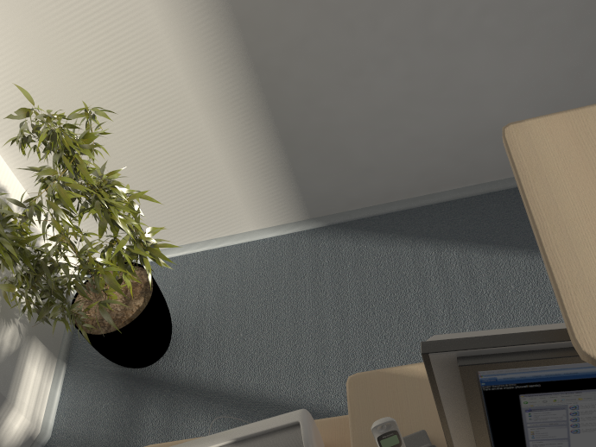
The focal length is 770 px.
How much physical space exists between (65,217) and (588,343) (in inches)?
67.9

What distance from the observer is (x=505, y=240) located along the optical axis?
2.88m

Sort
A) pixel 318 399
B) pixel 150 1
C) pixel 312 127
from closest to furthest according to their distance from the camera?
pixel 150 1
pixel 318 399
pixel 312 127

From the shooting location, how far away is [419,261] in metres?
2.92

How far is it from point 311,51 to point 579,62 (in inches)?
36.5

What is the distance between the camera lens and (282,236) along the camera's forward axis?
3200 mm

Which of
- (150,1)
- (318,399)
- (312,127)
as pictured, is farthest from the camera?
(312,127)

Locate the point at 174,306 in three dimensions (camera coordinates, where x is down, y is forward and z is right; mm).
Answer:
(336, 3094, -501)

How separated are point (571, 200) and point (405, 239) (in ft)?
6.56

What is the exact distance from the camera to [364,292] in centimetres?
289

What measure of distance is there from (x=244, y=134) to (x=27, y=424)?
131cm

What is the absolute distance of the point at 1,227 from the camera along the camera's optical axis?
7.28 ft

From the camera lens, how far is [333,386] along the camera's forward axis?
2.65 m

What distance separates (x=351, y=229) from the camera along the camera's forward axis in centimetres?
312

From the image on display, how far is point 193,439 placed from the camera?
1.80 m

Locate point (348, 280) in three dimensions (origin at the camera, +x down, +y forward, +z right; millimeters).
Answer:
(215, 2951, 192)

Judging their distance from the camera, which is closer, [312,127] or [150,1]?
[150,1]

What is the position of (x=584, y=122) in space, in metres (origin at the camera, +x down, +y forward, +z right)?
(-0.15, 1.11, 0.41)

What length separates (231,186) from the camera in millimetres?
3042

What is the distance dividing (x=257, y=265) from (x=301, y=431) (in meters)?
1.59

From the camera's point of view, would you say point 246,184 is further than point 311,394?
Yes

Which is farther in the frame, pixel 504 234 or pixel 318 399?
pixel 504 234

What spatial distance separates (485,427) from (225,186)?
1.96 m
